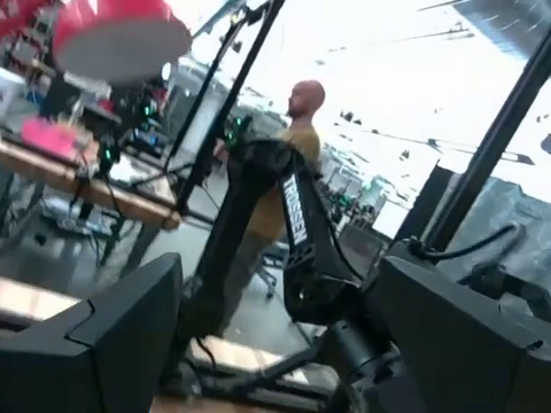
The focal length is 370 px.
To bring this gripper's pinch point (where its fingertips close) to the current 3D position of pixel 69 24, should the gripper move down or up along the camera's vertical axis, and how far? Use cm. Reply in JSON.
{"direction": "up", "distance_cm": 16.6}

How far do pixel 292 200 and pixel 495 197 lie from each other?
93.61 inches

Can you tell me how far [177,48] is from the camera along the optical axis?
355mm

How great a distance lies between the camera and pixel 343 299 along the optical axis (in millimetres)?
359

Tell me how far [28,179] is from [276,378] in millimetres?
1228

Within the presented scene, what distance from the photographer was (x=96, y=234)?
263.1 centimetres

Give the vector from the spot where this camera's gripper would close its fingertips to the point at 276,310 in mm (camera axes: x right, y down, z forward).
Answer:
(-3, 992, 3507)

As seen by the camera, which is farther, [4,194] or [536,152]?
[536,152]

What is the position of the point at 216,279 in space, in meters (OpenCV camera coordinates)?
(-0.091, 0.111, 0.560)

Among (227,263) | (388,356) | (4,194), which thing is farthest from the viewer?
(4,194)

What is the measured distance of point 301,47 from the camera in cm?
491.3

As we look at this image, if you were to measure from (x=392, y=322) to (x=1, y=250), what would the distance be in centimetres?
241.5

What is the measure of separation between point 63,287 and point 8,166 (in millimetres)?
930

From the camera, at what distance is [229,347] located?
76.9cm

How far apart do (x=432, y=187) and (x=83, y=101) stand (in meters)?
2.413

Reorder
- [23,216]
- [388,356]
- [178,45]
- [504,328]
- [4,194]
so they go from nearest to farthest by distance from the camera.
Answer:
[504,328]
[388,356]
[178,45]
[4,194]
[23,216]

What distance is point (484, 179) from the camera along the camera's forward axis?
67.1 centimetres

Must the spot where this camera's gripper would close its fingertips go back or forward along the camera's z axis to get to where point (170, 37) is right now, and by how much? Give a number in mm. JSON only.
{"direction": "forward", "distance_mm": 223}

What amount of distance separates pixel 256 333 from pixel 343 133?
3.159 meters

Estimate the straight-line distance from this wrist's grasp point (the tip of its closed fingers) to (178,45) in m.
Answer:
0.314

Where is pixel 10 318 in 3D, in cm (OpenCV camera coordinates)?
(-39.0, 16.5, 51.9)

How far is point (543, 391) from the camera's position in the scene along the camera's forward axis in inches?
2.25

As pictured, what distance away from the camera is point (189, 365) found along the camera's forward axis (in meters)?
0.606

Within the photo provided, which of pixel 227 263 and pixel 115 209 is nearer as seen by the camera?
pixel 227 263

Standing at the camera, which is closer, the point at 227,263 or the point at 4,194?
the point at 227,263

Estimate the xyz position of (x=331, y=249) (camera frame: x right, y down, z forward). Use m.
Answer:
(0.060, 0.047, 0.407)

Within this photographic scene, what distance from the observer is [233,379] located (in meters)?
0.642
